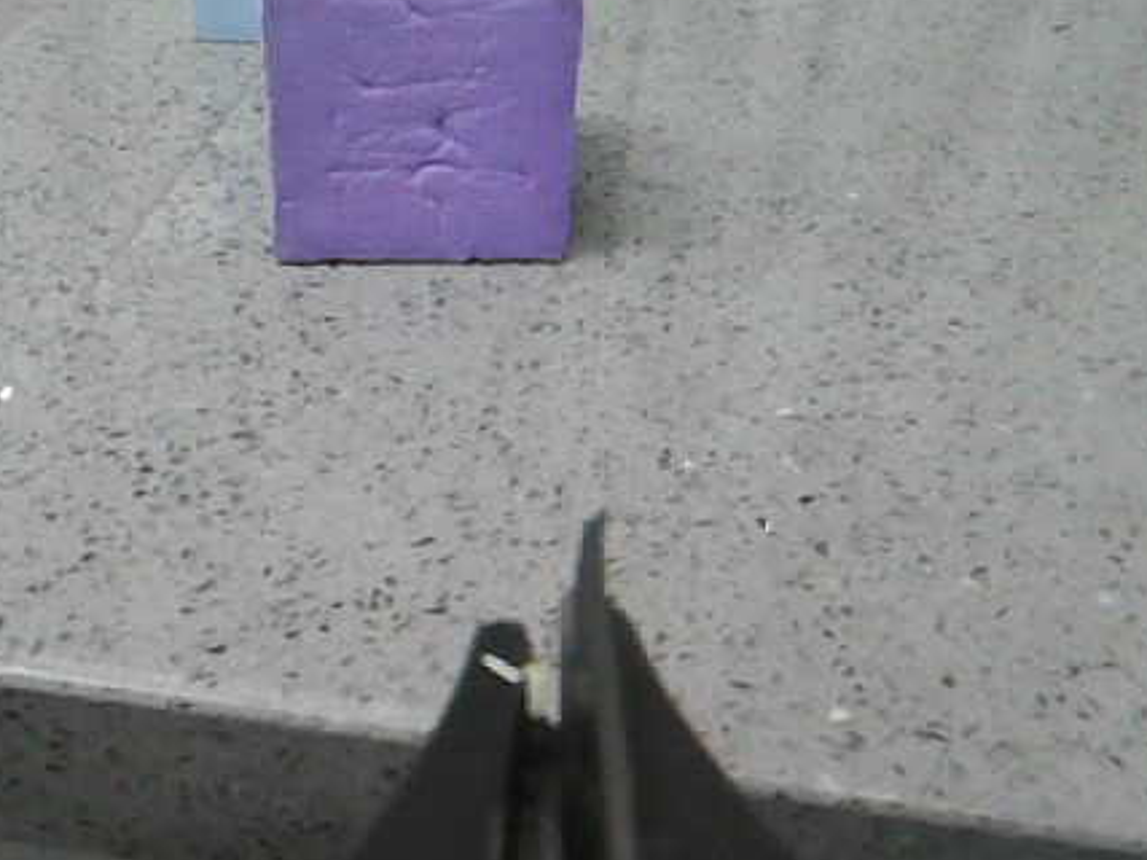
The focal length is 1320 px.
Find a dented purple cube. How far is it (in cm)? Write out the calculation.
Location: (428, 71)
Opposite edges: (264, 67), (578, 67)
Span in the image = 578 - 264 = 314 px
Real span ≈ 5.8 cm
Depth = focal length * real span / span in the image = 1320 * 5.8 / 314 = 24.4 cm
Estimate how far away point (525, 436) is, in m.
0.224
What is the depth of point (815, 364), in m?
0.246
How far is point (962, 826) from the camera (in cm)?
16.7
